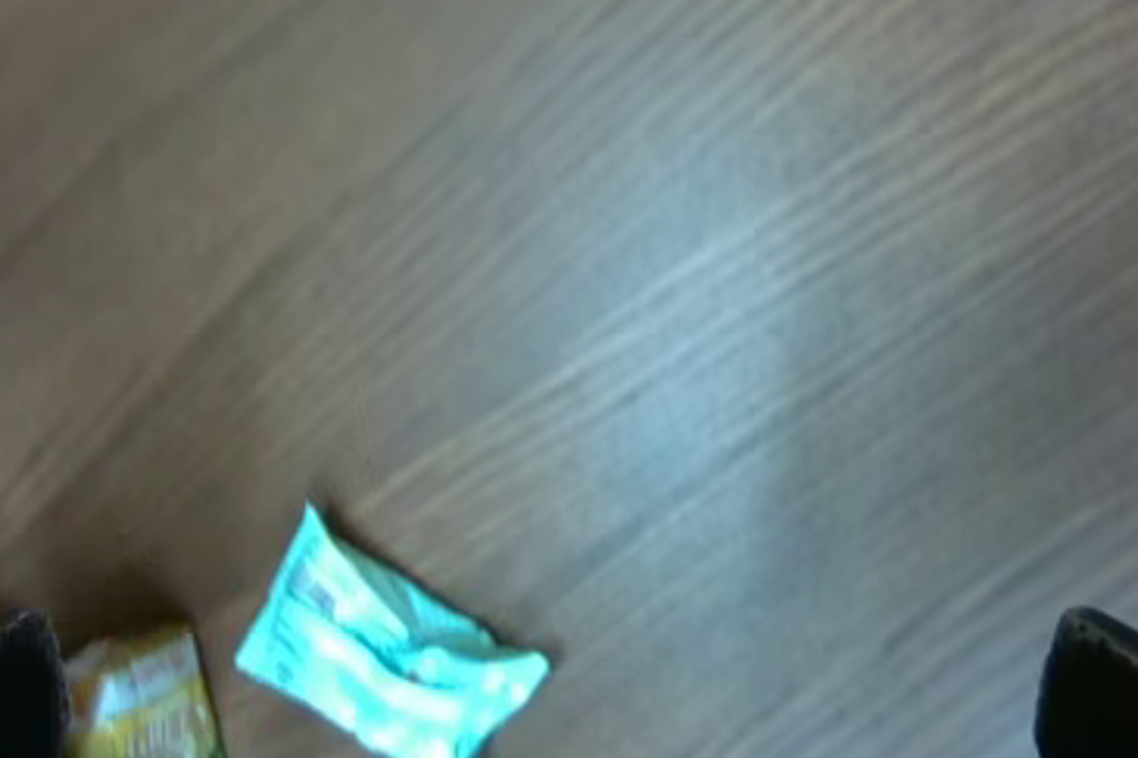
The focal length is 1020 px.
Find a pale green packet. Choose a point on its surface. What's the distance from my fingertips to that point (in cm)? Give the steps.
Where the fingertips would meet: at (543, 663), depth ≈ 9.5 cm
Pale green packet: at (356, 644), depth ≈ 42.0 cm
Forward = object depth - fingertip depth = 42.0 - 9.5 = 32.5 cm
Right of the fingertips ≈ -7.8 cm
Down from the fingertips ≈ 11.2 cm
Distance = √(forward² + right² + down²) = √(32.5² + (-7.8)² + 11.2²) = 35.2 cm
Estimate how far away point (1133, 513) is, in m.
0.372
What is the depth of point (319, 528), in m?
0.438
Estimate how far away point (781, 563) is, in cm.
40.6
